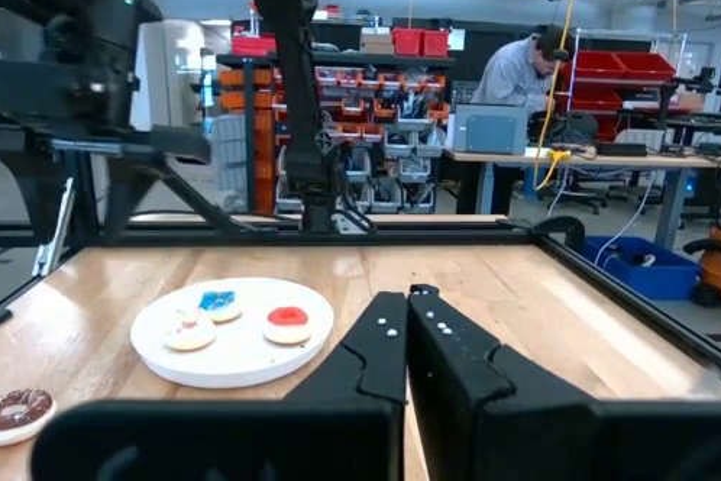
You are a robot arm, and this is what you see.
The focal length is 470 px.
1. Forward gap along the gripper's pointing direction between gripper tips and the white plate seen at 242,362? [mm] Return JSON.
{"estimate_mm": 248}
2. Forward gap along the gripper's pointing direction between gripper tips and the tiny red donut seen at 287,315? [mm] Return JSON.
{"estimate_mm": 310}
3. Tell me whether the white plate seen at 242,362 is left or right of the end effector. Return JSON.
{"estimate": "left"}
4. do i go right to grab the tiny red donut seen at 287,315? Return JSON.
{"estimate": false}
